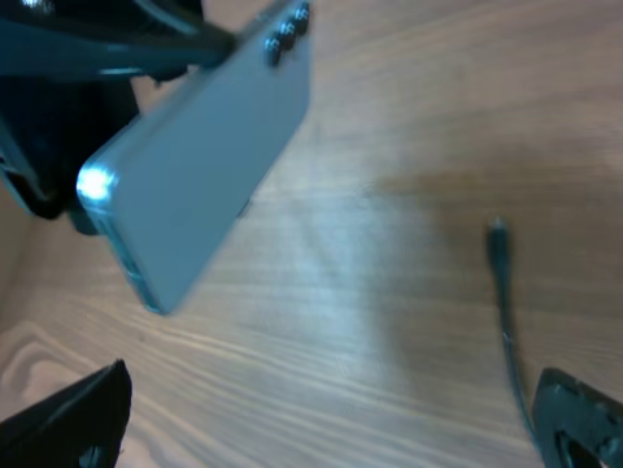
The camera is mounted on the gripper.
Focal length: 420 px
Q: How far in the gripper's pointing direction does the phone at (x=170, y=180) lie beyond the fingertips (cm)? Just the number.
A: 5.3
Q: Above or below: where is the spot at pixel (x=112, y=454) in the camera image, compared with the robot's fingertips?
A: below
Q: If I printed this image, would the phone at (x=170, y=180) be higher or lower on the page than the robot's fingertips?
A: higher
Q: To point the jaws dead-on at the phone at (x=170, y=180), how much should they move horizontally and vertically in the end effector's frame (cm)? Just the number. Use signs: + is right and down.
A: (-5.0, -3.2)
